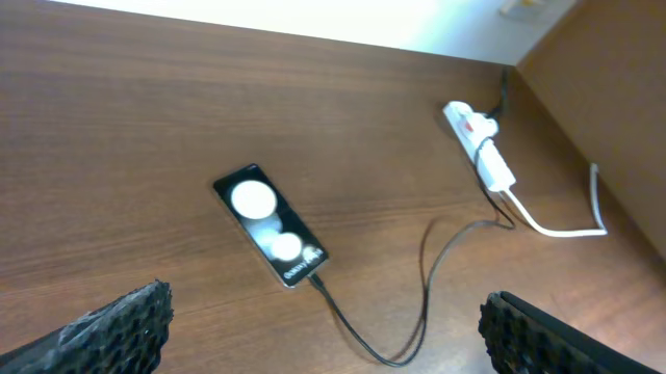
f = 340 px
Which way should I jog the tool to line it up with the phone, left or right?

left

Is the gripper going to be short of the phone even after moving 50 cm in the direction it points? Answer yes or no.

no

